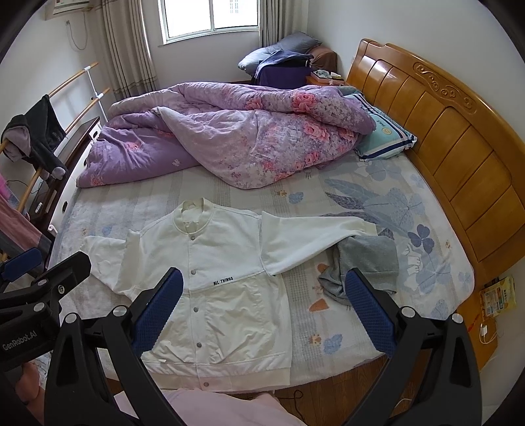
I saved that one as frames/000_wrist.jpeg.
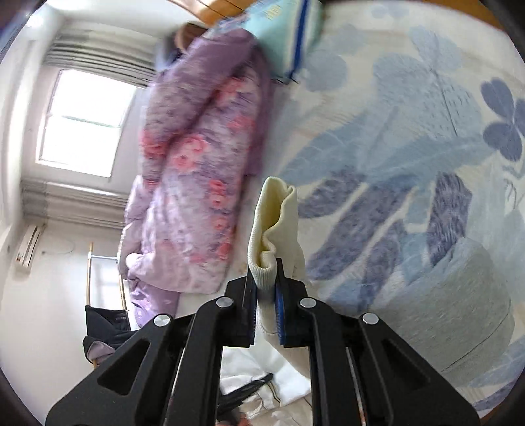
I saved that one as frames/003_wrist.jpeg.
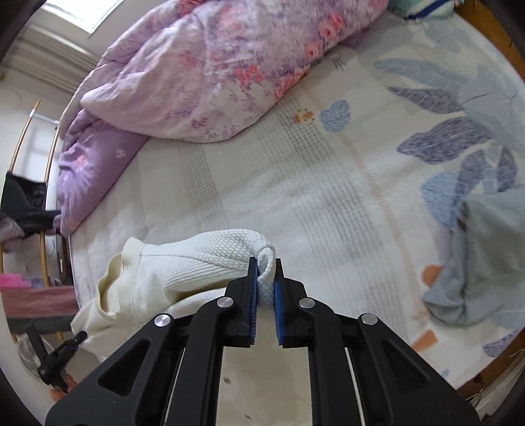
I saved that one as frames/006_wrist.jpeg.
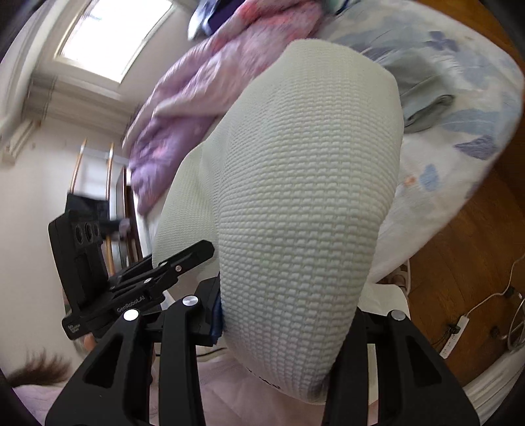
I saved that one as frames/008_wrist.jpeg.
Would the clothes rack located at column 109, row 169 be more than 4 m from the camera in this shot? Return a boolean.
False
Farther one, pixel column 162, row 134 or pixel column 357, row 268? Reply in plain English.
Comparing pixel column 162, row 134 with pixel column 357, row 268, the object at greater depth is pixel column 162, row 134.
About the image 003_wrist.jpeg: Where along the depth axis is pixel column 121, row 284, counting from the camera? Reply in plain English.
The range from the camera to pixel column 121, row 284 is 2.025 m.
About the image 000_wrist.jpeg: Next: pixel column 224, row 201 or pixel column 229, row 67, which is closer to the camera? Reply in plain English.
Comparing how far pixel column 224, row 201 and pixel column 229, row 67 are from the camera, the nearer is pixel column 224, row 201.
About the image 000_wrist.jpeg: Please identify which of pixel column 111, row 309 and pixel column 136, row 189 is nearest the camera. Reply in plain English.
Looking at pixel column 111, row 309 and pixel column 136, row 189, the camera sits closer to pixel column 111, row 309.
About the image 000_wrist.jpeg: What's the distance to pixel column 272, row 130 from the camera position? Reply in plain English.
The camera sees pixel column 272, row 130 at a depth of 0.808 m.
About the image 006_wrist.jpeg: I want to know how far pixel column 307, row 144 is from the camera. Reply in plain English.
The camera is separated from pixel column 307, row 144 by 0.327 m.
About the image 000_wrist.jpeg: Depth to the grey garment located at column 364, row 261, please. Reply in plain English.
The camera sees the grey garment located at column 364, row 261 at a depth of 0.531 m.
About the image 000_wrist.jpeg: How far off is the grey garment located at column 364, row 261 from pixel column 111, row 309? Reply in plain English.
Measured in 3D, the distance from pixel column 111, row 309 to the grey garment located at column 364, row 261 is 0.866 m.
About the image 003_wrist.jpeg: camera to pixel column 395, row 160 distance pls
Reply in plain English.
The camera sees pixel column 395, row 160 at a depth of 0.262 m.
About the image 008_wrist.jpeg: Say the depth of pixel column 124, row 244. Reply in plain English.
Measured from the camera, pixel column 124, row 244 is 1.724 m away.
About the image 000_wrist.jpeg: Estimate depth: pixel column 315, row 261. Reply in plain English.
The estimated depth of pixel column 315, row 261 from the camera is 0.610 m.
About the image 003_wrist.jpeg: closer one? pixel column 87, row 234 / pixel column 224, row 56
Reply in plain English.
Between pixel column 87, row 234 and pixel column 224, row 56, the one more in the foreground is pixel column 224, row 56.
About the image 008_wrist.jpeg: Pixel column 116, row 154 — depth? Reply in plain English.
As far as I can tell, pixel column 116, row 154 is 2.598 m from the camera.
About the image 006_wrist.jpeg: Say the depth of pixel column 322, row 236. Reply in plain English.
Pixel column 322, row 236 sits 0.279 m from the camera.
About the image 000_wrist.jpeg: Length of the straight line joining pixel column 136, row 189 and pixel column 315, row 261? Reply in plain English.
In the real scene, pixel column 136, row 189 and pixel column 315, row 261 are separated by 0.829 m, point to point.
